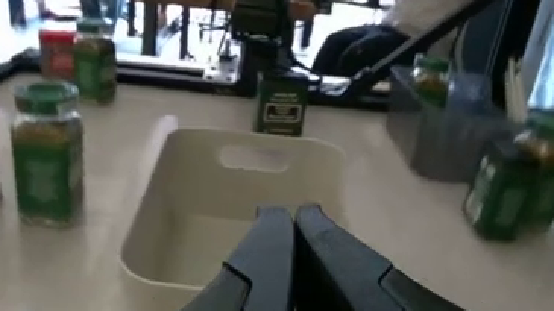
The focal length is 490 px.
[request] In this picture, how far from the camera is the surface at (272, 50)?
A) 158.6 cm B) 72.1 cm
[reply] B) 72.1 cm
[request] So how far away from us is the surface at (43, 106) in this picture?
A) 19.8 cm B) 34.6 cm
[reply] B) 34.6 cm
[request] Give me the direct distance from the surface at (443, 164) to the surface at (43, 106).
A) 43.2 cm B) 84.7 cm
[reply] A) 43.2 cm
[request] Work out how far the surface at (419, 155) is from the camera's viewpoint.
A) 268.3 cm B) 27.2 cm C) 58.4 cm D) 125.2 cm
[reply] C) 58.4 cm
